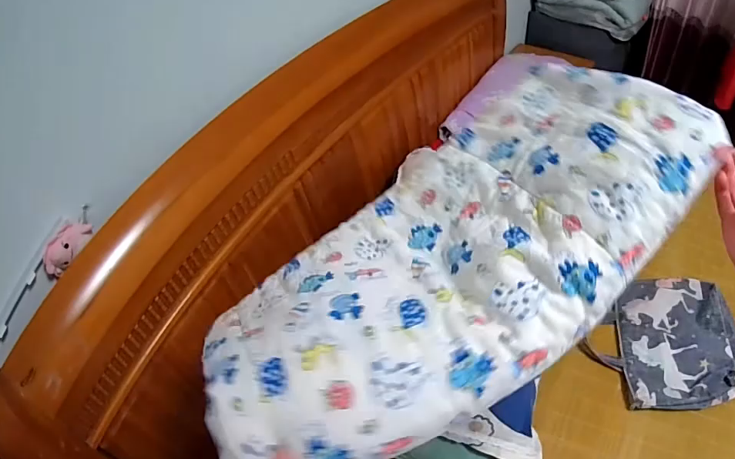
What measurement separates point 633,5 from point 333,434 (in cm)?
211.9

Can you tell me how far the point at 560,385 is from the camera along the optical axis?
0.843 meters

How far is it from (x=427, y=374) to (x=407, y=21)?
961mm

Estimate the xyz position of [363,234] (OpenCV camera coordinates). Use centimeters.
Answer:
(-0.4, 0.5, 54.4)

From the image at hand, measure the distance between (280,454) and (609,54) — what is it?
7.313 feet

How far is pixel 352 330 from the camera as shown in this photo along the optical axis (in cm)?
38.9

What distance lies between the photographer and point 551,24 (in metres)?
1.950

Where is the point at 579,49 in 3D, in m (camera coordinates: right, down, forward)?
(0.922, -0.883, 1.960)

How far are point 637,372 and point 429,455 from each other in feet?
1.546

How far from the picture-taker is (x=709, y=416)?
2.409ft

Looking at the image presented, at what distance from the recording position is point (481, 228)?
460mm

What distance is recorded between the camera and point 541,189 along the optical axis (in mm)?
429

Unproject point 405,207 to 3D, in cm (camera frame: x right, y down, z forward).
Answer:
(4.3, -2.6, 55.0)

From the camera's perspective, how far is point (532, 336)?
0.362 m

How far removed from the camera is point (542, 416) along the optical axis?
81.1 centimetres

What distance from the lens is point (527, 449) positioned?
2.474 ft
